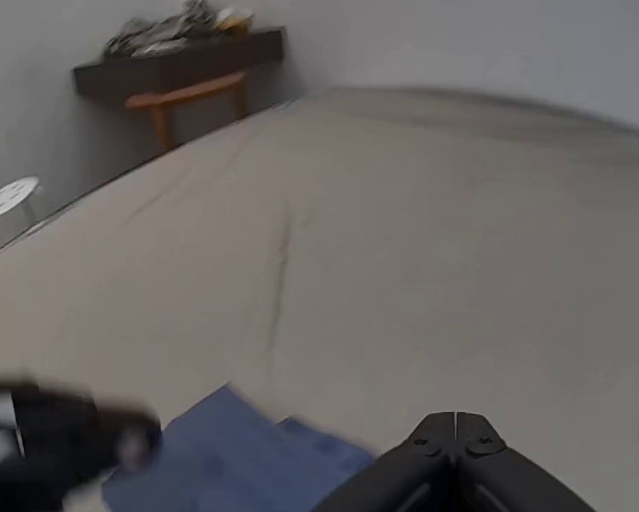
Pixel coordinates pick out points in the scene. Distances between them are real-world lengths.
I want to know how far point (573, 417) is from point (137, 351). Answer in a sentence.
Going straight from point (573, 417) to point (137, 351) covers 500 millimetres.

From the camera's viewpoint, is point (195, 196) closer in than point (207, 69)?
yes

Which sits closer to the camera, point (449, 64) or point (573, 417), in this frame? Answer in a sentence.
Of point (449, 64) and point (573, 417), the one in front from the camera's view is point (573, 417).

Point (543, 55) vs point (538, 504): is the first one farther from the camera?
yes

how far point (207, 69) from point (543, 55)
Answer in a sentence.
As the crow flies, point (207, 69) to point (543, 55) is 1165 millimetres.

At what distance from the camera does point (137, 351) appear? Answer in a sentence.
The estimated depth of point (137, 351) from the camera is 499 millimetres.

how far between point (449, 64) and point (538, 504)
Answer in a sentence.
Measured point to point, point (449, 64) and point (538, 504) are 1451 millimetres apart.

